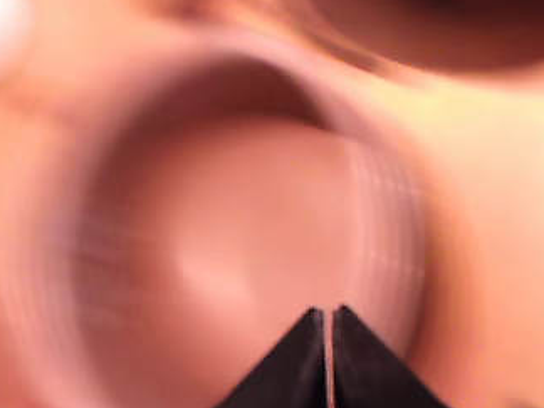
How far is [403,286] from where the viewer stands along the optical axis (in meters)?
0.381

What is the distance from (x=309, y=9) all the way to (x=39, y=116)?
0.565ft

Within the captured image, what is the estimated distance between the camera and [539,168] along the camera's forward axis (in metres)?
0.354

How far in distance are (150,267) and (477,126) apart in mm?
182

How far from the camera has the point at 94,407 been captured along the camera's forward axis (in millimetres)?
343

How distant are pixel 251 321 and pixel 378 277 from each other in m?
0.075

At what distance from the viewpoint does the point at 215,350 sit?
0.401m

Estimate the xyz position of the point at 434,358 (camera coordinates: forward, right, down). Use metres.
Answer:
(0.372, 0.079, 0.075)

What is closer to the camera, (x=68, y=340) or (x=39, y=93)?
(x=68, y=340)

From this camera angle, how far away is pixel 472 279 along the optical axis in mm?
366

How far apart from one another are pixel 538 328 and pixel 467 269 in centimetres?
4.2

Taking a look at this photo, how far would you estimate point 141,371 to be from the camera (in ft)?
1.210

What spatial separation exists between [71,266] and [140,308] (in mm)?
42

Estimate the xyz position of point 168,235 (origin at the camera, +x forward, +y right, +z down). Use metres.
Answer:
(0.406, -0.055, 0.017)

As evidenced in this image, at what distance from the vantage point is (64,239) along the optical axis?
14.72 inches

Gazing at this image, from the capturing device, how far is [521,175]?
359mm

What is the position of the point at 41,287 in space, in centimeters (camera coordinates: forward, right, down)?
(36.9, -10.9, 4.0)

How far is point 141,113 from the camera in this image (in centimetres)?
36.6

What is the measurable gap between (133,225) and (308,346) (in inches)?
11.37
